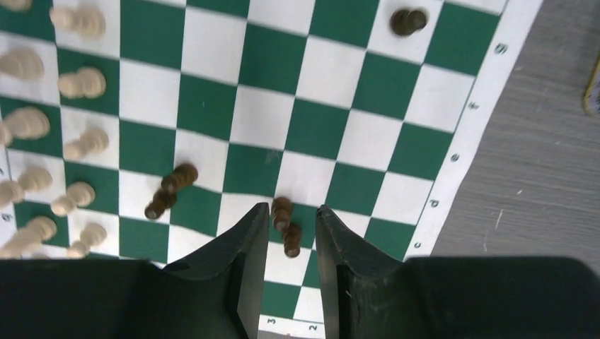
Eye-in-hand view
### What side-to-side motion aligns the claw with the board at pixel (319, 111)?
1.8 cm to the right

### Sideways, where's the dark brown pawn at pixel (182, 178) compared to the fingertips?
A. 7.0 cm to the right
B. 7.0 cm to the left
B. 7.0 cm to the left

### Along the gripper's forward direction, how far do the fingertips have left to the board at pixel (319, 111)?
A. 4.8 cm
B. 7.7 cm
B. 7.7 cm

